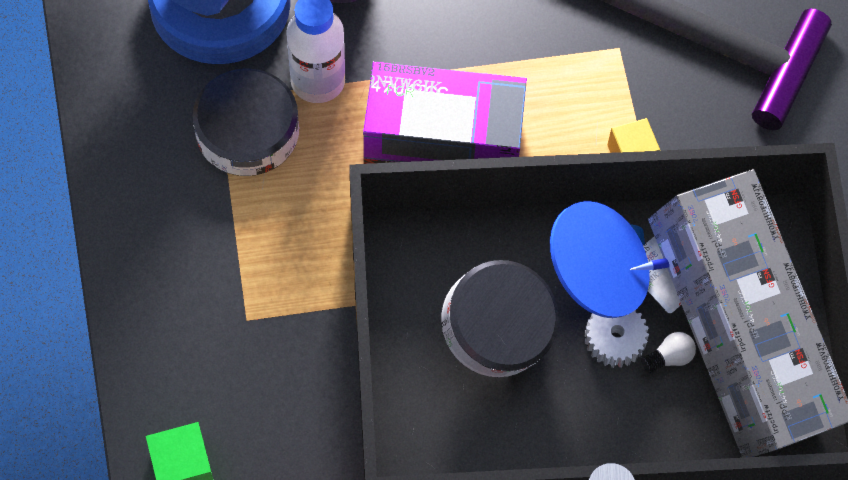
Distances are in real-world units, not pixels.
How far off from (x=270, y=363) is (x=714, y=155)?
382 millimetres

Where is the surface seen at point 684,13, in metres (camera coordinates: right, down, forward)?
(0.219, -0.190, 1.547)

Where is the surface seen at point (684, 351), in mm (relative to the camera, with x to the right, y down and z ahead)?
(201, 86, 1418)

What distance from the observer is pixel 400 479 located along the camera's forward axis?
4.334 ft

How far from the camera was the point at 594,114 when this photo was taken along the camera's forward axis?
1.533 meters

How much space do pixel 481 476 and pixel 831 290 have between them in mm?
328

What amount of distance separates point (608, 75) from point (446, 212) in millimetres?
189

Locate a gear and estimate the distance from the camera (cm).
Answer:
(613,345), 142.7 cm

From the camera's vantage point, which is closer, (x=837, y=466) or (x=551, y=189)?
(x=837, y=466)

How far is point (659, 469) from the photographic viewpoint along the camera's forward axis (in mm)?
1329

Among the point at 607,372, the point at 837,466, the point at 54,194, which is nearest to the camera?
the point at 837,466

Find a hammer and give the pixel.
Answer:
(746, 49)

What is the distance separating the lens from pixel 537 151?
1.518 m

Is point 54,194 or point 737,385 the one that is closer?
point 737,385

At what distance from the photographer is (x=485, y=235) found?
4.862ft

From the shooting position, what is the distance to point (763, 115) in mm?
1516

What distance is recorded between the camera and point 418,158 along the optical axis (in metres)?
1.476

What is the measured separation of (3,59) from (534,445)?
4.371ft

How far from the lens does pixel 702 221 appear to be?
4.457 feet
